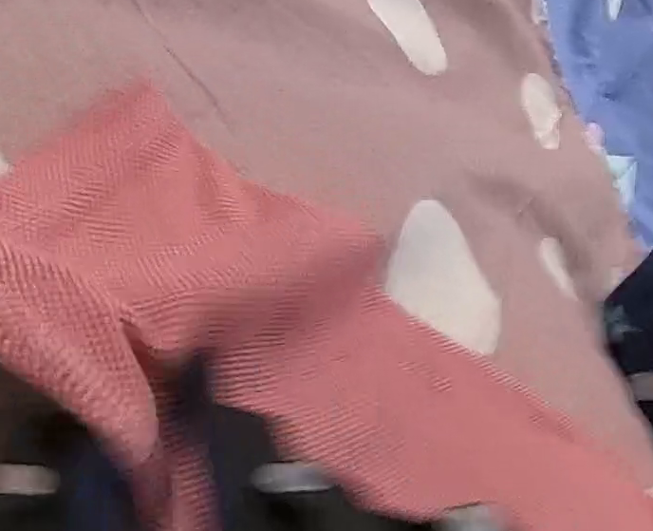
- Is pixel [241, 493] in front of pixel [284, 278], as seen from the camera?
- Yes.
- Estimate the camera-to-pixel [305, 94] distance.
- 202 mm.
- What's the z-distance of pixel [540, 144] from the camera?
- 414 mm.
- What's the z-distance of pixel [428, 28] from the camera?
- 345 mm.
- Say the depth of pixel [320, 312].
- 150 mm.
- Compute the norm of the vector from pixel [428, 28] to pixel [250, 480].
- 327 mm.
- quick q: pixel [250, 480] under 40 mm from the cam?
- No.
